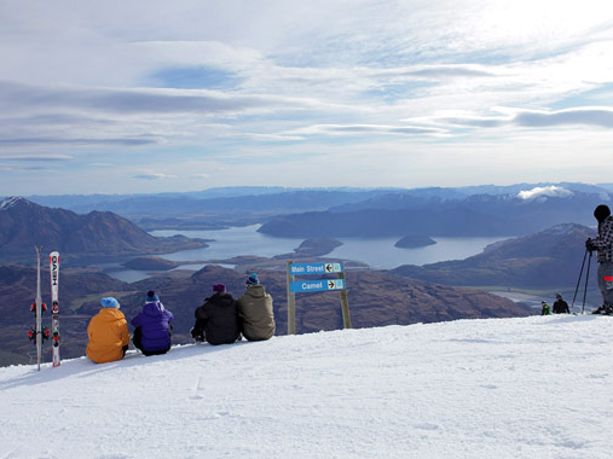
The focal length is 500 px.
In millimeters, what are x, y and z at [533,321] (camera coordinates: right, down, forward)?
(4810, 1966, 10693)

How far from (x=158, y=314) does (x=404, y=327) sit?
18.0 ft

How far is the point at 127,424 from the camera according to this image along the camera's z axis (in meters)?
5.96

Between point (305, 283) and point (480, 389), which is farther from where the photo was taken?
point (305, 283)

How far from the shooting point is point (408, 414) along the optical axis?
543cm

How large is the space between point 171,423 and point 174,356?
4230mm

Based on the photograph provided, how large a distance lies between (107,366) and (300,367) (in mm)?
4016

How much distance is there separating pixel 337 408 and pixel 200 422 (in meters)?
1.61

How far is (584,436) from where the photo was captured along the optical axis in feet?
14.8

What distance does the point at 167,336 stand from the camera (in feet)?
33.9

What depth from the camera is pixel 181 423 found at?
5.79m

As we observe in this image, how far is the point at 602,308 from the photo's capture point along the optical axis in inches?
458

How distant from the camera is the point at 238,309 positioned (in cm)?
1093

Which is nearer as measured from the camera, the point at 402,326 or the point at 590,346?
the point at 590,346

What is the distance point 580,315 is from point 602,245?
170 centimetres

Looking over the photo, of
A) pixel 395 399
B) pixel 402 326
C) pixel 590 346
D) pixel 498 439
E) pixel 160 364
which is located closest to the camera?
pixel 498 439

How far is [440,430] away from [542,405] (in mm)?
1222

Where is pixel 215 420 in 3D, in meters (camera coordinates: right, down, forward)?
(-1.06, 2.23, 5.78)

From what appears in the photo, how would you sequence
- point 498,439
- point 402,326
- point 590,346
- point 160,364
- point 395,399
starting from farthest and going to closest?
point 402,326, point 160,364, point 590,346, point 395,399, point 498,439

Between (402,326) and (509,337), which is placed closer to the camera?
(509,337)

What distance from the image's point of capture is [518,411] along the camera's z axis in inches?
206

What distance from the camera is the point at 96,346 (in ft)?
32.4

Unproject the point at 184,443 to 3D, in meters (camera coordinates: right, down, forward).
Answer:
(-1.27, 2.23, 5.16)
